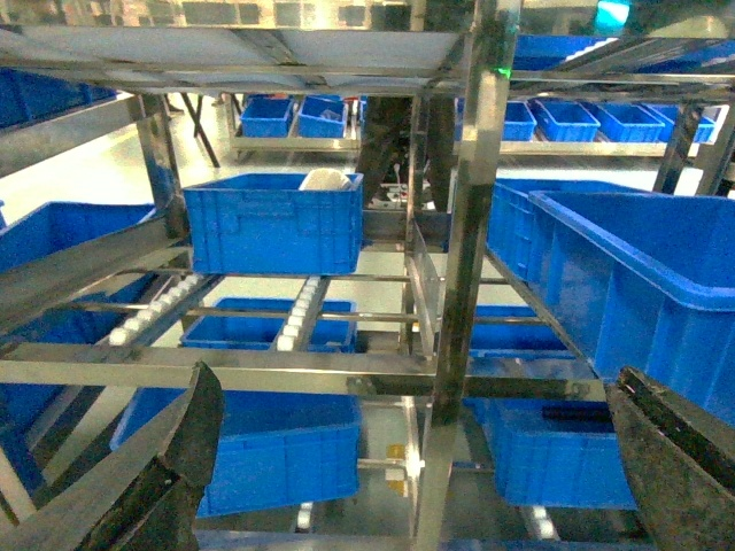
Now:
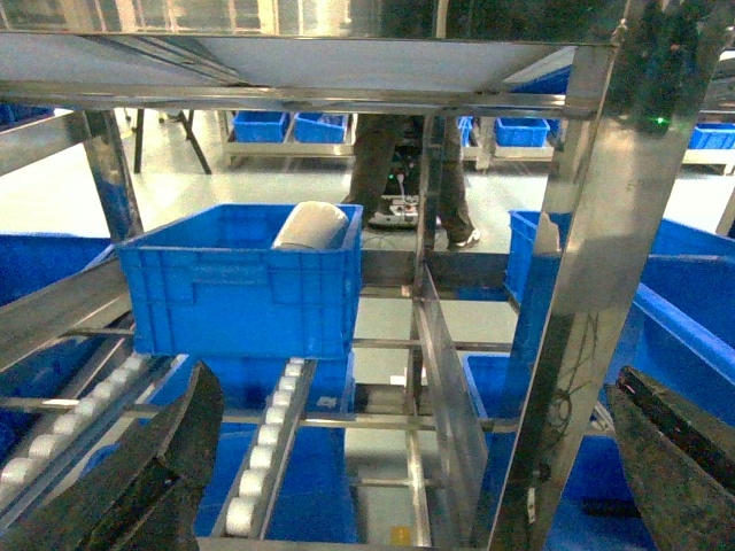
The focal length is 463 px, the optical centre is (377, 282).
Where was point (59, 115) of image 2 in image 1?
[121, 98]
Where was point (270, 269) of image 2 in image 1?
[296, 204]
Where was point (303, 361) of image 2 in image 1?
[320, 277]
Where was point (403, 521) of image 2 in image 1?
[398, 439]
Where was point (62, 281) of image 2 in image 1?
[125, 229]
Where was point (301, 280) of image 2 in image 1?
[319, 213]
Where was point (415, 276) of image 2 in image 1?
[406, 232]
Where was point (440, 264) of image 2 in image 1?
[428, 224]
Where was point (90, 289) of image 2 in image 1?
[143, 239]
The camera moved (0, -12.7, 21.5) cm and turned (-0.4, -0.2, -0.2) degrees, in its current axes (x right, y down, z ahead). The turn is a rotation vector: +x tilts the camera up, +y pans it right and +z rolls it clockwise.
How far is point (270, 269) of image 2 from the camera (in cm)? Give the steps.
Match in image 1: (296, 204)
Lens distortion: small
Corrected for the turn = (296, 204) rotated by (0.4, 0.2, 0.2) degrees = (298, 200)
Shift in y = 200 - 269 = -69 px
Pixels from centre = 200 - 282 = -82 px
Depth = (focal length * move down - pixels from centre * move ahead) / shift = (463 * (-12.7) - (-82) * 21.5) / (-69) = (-5880.1 - (-1763)) / (-69) = -4117.1 / (-69) = 59.7 cm
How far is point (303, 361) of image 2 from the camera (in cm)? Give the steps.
Match in image 1: (320, 277)
Lens distortion: small
Corrected for the turn = (320, 277) rotated by (0.4, 0.2, 0.2) degrees = (322, 274)
Shift in y = 274 - 361 = -87 px
Pixels from centre = 274 - 282 = -8 px
Depth = (focal length * move down - pixels from centre * move ahead) / shift = (463 * (-12.7) - (-8) * 21.5) / (-87) = (-5880.1 - (-172)) / (-87) = -5708.1 / (-87) = 65.6 cm
